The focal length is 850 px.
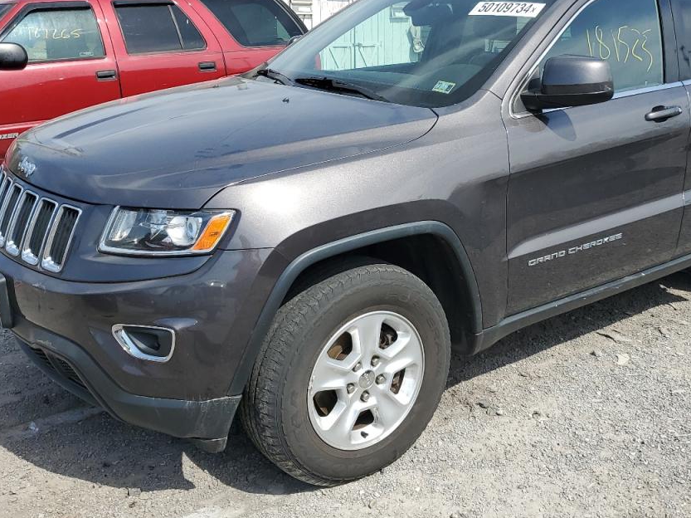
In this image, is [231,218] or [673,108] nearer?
[231,218]

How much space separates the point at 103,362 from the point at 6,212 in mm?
919

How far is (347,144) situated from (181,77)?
5344 millimetres

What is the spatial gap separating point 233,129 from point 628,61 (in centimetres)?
190

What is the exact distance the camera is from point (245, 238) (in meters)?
2.74

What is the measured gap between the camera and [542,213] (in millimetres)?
3479

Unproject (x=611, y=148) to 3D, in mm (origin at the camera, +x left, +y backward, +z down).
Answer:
(-1171, -3647, -487)

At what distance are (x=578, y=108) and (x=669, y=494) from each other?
161 cm

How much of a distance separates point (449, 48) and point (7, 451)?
2.49m

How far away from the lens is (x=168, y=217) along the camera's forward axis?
278 centimetres

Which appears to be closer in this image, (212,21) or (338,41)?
(338,41)

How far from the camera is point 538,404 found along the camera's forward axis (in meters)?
3.79

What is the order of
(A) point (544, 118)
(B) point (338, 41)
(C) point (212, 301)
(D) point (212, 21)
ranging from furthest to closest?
(D) point (212, 21)
(B) point (338, 41)
(A) point (544, 118)
(C) point (212, 301)

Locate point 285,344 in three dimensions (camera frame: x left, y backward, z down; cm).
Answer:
(20, -287, 28)

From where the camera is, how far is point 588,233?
3.67 m

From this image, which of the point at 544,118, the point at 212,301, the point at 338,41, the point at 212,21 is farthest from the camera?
the point at 212,21

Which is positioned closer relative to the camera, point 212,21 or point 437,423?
point 437,423

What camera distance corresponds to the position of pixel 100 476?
3.39 meters

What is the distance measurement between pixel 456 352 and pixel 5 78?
212 inches

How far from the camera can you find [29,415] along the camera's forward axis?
3878mm

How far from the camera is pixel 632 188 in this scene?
379cm

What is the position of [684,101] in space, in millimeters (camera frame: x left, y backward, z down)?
(-1636, -3961, -758)

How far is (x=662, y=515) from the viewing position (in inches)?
117
